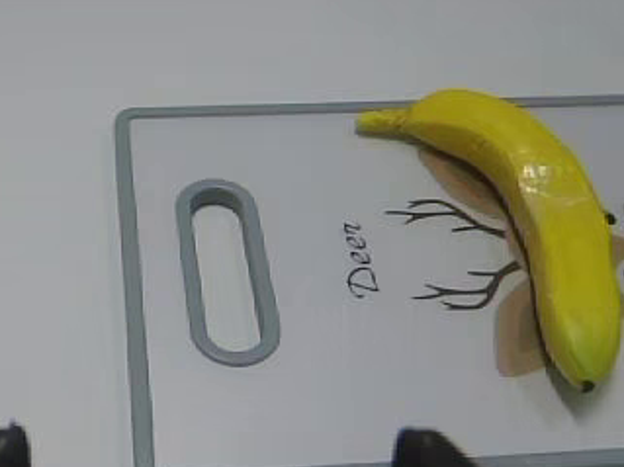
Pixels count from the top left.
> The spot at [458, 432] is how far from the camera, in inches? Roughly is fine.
Approximately 16in.
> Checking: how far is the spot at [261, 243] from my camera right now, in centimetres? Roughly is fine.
Maybe 46cm.
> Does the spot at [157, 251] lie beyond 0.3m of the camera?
Yep.
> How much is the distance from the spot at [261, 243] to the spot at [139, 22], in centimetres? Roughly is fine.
Estimated: 19cm.
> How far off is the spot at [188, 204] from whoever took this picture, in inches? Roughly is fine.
Estimated at 19in.
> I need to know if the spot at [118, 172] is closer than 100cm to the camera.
Yep.
